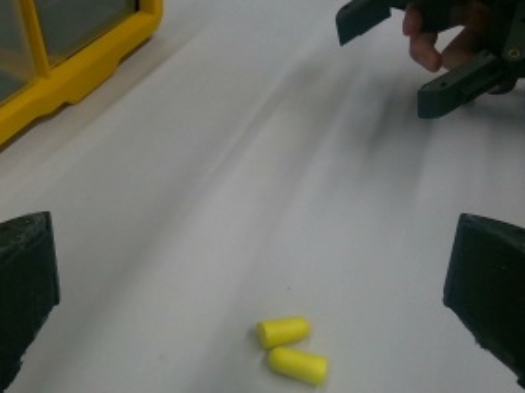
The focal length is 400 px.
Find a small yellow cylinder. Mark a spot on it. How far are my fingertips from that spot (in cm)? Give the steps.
Where the fingertips would meet: at (249, 227), depth ≈ 11.4 cm
Small yellow cylinder: at (279, 332), depth ≈ 18.3 cm
Forward = object depth − fingertip depth = 18.3 − 11.4 = 6.9 cm
Right of the fingertips ≈ 1.9 cm
Down from the fingertips ≈ 5.3 cm
Total distance = √(forward² + right² + down²) = √(6.9² + 1.9² + 5.3²) = 8.9 cm
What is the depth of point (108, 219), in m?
0.23
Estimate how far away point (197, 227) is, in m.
0.23
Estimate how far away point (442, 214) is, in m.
0.26
